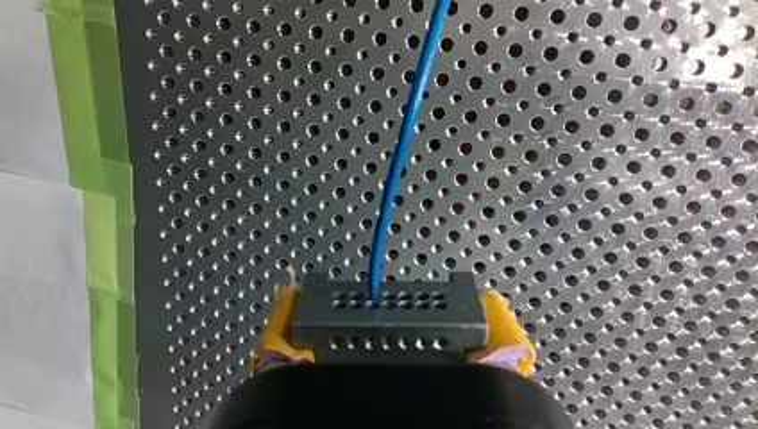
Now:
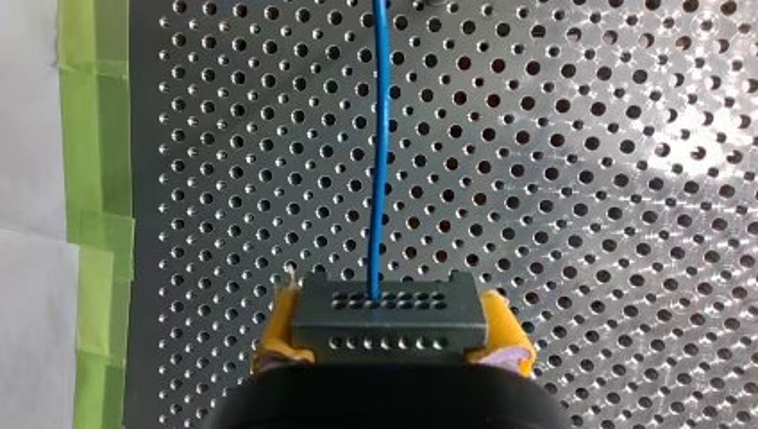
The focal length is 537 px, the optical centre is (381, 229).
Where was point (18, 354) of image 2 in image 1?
[35, 290]
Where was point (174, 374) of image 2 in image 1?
[180, 310]
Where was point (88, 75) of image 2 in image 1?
[75, 21]
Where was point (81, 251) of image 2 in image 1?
[84, 195]
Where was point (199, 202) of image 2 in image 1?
[192, 150]
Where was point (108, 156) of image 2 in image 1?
[101, 103]
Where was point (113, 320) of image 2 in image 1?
[120, 260]
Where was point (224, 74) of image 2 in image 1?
[209, 19]
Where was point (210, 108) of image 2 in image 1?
[197, 54]
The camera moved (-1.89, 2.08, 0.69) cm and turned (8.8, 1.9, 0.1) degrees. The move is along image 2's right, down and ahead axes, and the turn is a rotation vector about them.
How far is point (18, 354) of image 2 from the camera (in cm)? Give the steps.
Same point in image 1: (35, 290)
Lens distortion: small
With the camera's turn undone = (35, 290) rotated by (-8.8, -1.9, -0.1) degrees = (-2, 379)
Parallax in y = 379 - 354 = 25 px
Pixels from centre = 379 - 229 = 150 px
Depth = (focal length * move down - pixels from centre * move ahead) / parallax = (537 * 2.08 - 150 * 0.69) / 25 = (1116.96 - 103.5) / 25 = 1013.46 / 25 = 40.5 cm
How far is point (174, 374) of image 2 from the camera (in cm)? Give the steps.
Same point in image 1: (180, 310)
Lens distortion: small
With the camera's turn undone = (180, 310) rotated by (-8.8, -1.9, -0.1) degrees = (152, 399)
Parallax in y = 399 - 374 = 25 px
Pixels from centre = 399 - 229 = 170 px
Depth = (focal length * move down - pixels from centre * move ahead) / parallax = (537 * 2.08 - 170 * 0.69) / 25 = (1116.96 - 117.3) / 25 = 999.66 / 25 = 40.0 cm
